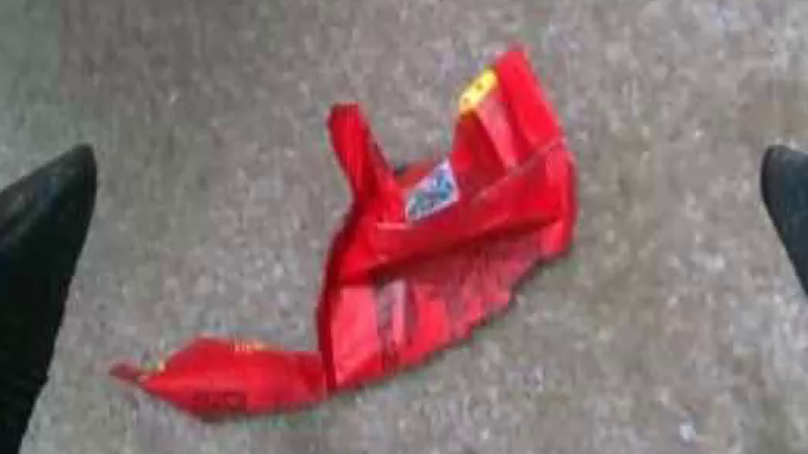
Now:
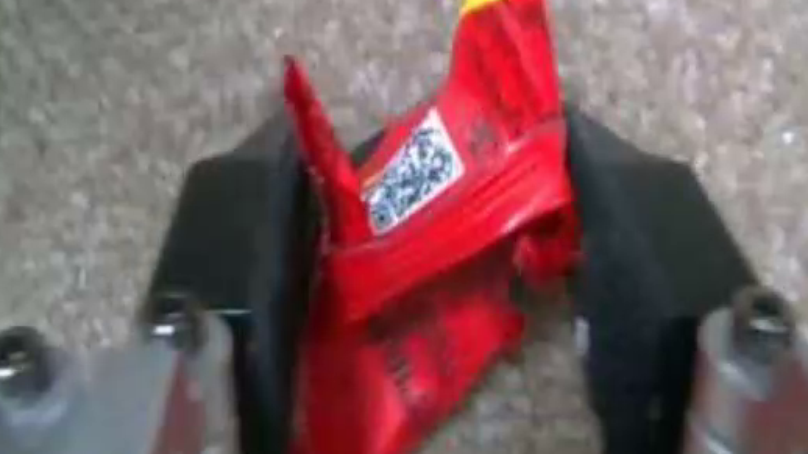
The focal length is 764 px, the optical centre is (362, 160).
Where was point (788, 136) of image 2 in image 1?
[698, 134]
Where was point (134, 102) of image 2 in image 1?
[275, 115]
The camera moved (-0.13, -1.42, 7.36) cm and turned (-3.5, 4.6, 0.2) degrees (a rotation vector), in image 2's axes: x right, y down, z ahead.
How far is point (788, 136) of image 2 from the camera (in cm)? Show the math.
In image 1: (698, 134)
Lens distortion: small
With the camera's turn undone = (698, 134) rotated by (3.5, -4.6, -0.2) degrees = (628, 88)
Shift in x = 628 - 788 = -160 px
Pixels from centre = 628 - 362 = 266 px
Depth = (focal length · move right - pixels from centre · move ahead) / shift = (764 · (-0.13) - 266 · 7.36) / (-160) = (-99.32 - 1957.76) / (-160) = -2057.08 / (-160) = 12.9 cm
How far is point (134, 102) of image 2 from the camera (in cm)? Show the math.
In image 1: (275, 115)
Lens distortion: small, but non-square pixels can throw off triangulation
Depth by eye ≈ 13.0 cm
